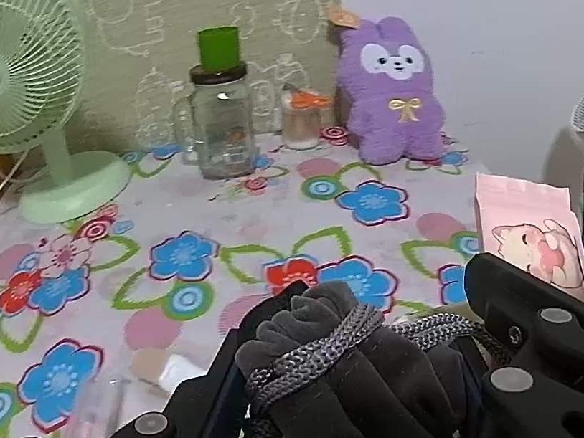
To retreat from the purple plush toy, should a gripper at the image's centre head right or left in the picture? Left
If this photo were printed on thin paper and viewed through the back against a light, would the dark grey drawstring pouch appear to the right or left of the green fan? Left
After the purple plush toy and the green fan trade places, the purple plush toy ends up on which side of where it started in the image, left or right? Left
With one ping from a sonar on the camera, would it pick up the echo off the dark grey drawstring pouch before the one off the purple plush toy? Yes
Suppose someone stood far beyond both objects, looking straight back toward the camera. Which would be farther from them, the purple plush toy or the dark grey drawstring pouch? The dark grey drawstring pouch
